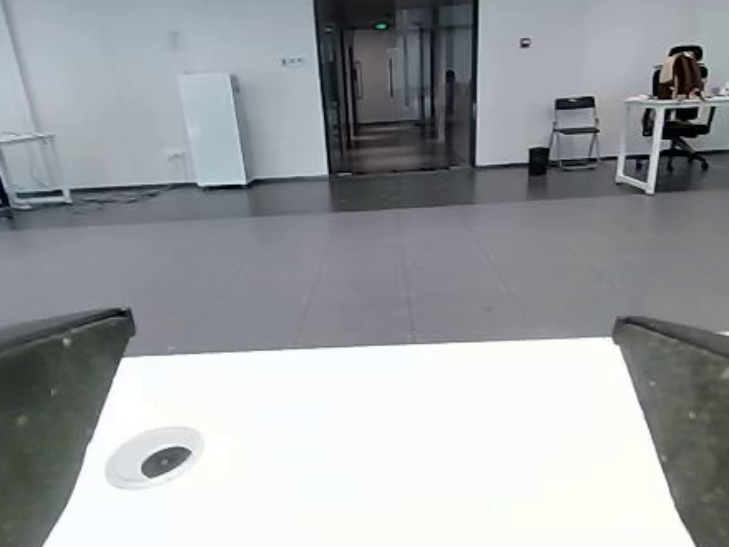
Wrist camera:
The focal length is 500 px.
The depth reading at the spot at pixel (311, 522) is twenty-six centimetres.
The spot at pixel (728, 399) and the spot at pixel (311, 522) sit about twenty-four centimetres from each other.
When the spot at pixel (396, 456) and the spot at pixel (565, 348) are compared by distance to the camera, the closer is the spot at pixel (396, 456).
